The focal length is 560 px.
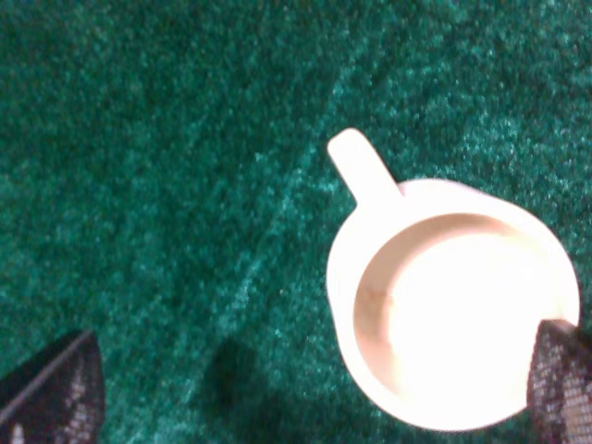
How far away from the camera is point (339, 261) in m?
0.14

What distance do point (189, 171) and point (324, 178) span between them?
1.51 inches

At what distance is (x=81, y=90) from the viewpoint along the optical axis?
0.15 meters

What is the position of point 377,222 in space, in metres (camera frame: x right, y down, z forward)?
(0.018, 0.000, 0.127)

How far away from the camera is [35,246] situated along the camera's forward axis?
163mm

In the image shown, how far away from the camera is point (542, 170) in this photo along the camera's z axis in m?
0.16

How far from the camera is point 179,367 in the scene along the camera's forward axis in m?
0.17

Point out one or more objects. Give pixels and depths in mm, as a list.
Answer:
- cream cup (453, 314): 159 mm
- little handle (363, 168): 130 mm

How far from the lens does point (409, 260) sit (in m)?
0.16

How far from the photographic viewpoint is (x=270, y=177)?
161 mm

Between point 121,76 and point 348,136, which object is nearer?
point 348,136

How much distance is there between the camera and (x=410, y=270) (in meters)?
0.16

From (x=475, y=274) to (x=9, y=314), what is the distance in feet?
0.44

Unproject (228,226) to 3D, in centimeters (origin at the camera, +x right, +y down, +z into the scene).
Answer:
(-2.0, 0.1, 16.3)

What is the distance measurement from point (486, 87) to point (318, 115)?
0.05 metres

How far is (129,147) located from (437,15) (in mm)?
92

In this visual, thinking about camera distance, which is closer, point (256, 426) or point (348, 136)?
point (348, 136)
